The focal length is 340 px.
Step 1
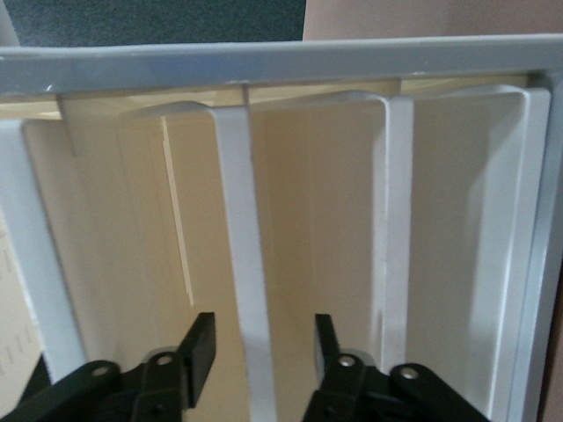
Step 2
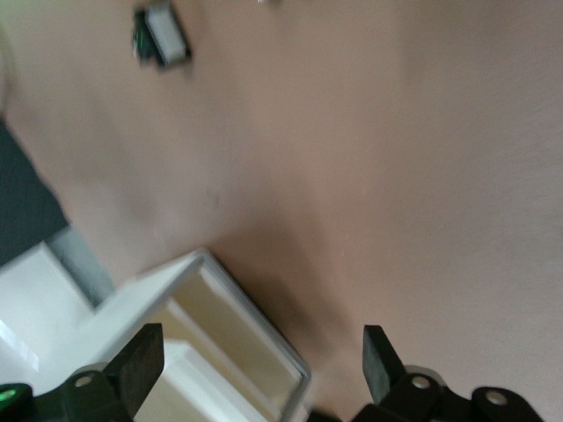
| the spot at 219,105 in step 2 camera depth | 0.332 m |
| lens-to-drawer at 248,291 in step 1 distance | 0.135 m |
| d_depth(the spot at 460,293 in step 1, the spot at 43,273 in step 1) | 0.094 m |
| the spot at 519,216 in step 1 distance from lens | 0.163 m |
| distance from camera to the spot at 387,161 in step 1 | 0.143 m |
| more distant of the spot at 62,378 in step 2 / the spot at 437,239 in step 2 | the spot at 62,378 in step 2 |
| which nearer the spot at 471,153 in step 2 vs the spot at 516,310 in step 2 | the spot at 471,153 in step 2 |
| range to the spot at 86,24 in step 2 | 0.366 m |
